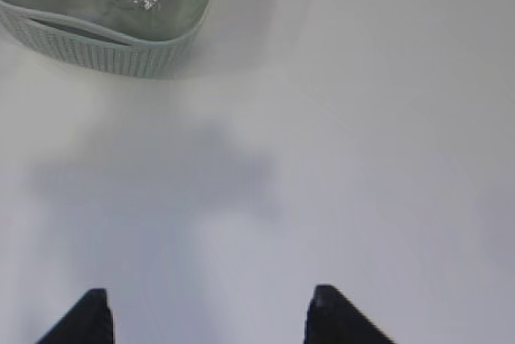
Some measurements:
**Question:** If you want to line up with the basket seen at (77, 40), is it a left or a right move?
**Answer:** Left.

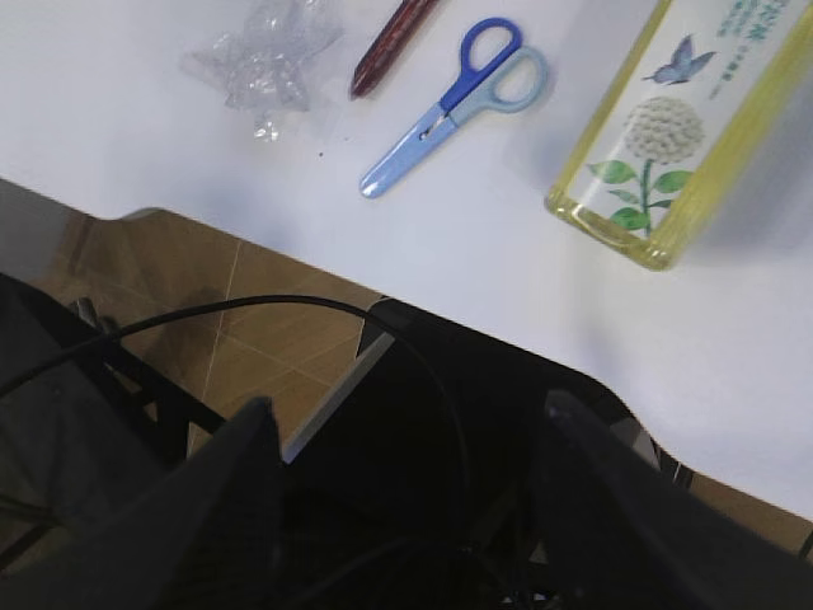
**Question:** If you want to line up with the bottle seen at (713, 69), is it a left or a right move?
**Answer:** Right.

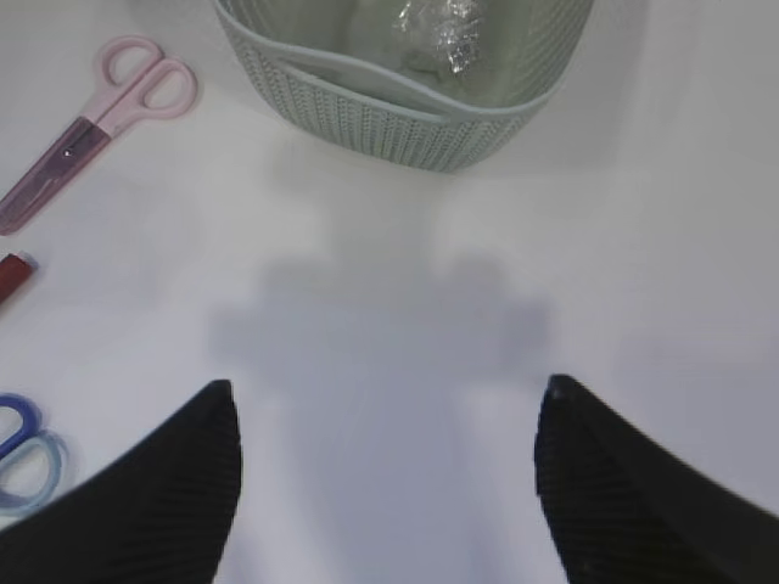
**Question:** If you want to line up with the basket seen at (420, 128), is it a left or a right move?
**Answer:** Right.

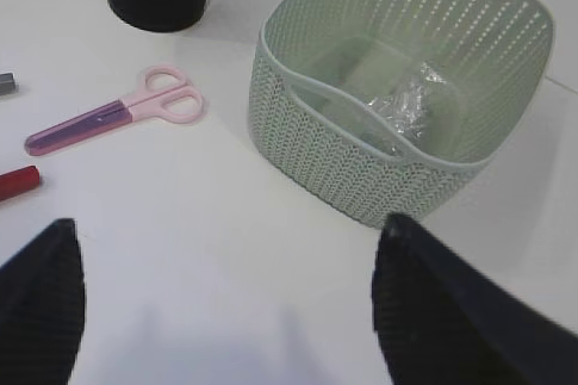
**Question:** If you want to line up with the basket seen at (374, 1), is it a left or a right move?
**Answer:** Right.

